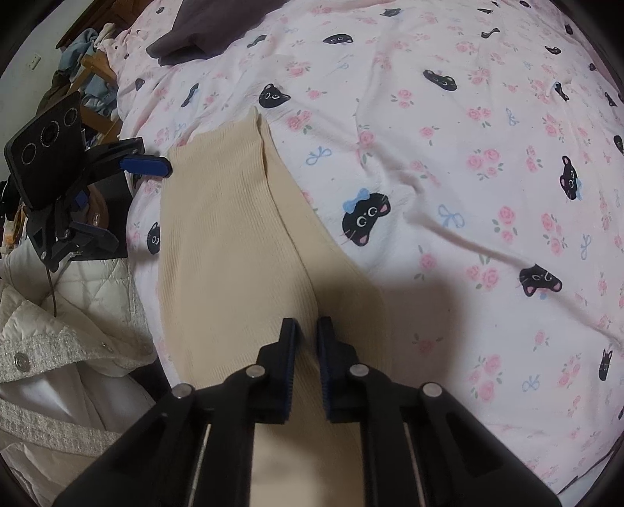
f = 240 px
Q: is pixel (210, 203) closer than 9.6 cm to the camera
Reply YES or NO.
A: NO
Q: is pixel (188, 139) closer than 40 cm to the camera
Reply YES or NO.
A: YES
Q: is pixel (148, 233) closer than 10 cm to the camera
Reply YES or NO.
A: NO
